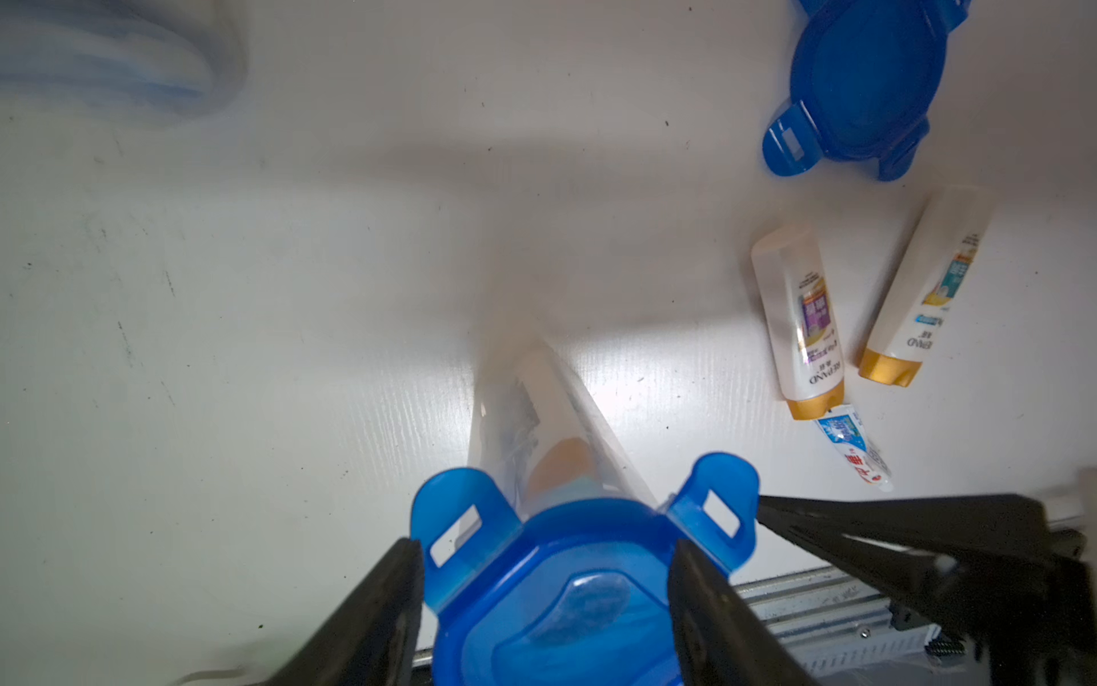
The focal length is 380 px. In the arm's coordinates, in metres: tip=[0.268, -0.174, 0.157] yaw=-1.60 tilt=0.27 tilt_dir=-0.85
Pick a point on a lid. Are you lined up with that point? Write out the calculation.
Lid: at (569, 582)
Spot straight below the gripper: (547, 558)
Offset right in the image ≈ 0.005 m
Offset up in the image ≈ -0.008 m
Image right, in the arm's axes = (cos(yaw), sin(yaw)) = (cos(-1.60), sin(-1.60)) = (-0.029, -1.000)
Image up, in the arm's axes = (-sin(yaw), cos(yaw)) = (1.000, -0.029)
Move = offset right × image right + offset up × image up = 0.005 × (-0.029, -1.000) + (-0.008) × (1.000, -0.029) = (-0.008, -0.005) m
New position = tip + move = (0.268, -0.174) + (-0.008, -0.005) = (0.260, -0.179) m
Length of the move = √((-0.008)² + (-0.005)²) = 0.009 m
Lined up (within 0.02 m)? 0.009 < 0.02, so yes
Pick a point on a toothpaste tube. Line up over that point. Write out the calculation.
Toothpaste tube: at (854, 452)
Spot straight below the gripper: (547, 558)
Offset right in the image ≈ 0.252 m
Offset up in the image ≈ -0.078 m, ignoring height (the point only appears above the landing spot because of the viewpoint)
Image right, in the arm's axes = (cos(yaw), sin(yaw)) = (cos(-1.60), sin(-1.60)) = (-0.029, -1.000)
Image up, in the arm's axes = (-sin(yaw), cos(yaw)) = (1.000, -0.029)
Move = offset right × image right + offset up × image up = 0.252 × (-0.029, -1.000) + (-0.078) × (1.000, -0.029) = (-0.085, -0.250) m
New position = tip + move = (0.268, -0.174) + (-0.085, -0.250) = (0.183, -0.424) m
Length of the move = √((-0.085)² + (-0.250)²) = 0.264 m
Lined up before moving (within 0.02 m)? 0.264 ≥ 0.02, so no
